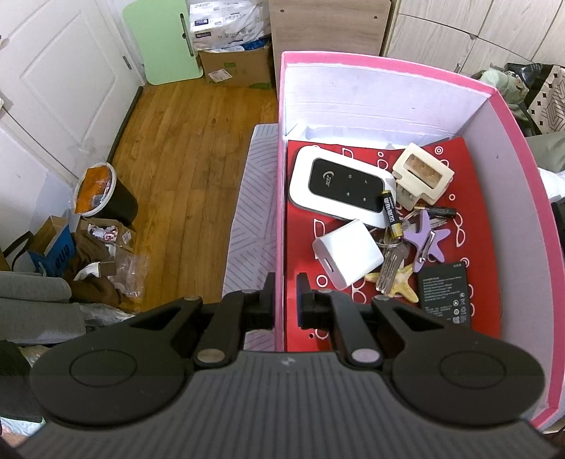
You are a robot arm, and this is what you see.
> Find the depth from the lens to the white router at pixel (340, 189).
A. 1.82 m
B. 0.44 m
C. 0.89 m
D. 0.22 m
D
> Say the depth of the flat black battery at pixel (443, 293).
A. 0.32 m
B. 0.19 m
B
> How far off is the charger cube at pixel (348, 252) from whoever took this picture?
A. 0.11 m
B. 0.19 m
B
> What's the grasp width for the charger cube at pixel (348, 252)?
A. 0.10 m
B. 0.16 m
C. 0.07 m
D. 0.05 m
D
